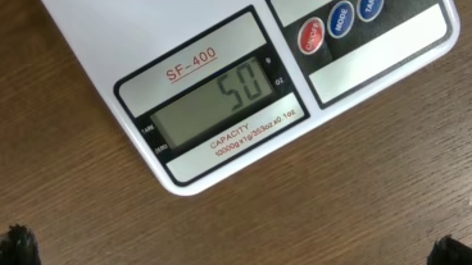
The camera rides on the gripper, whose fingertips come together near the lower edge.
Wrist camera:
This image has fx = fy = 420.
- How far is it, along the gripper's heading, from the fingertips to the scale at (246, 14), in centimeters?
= 10.2
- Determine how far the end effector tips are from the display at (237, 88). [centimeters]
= 9.6
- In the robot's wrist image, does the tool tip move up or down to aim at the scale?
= up
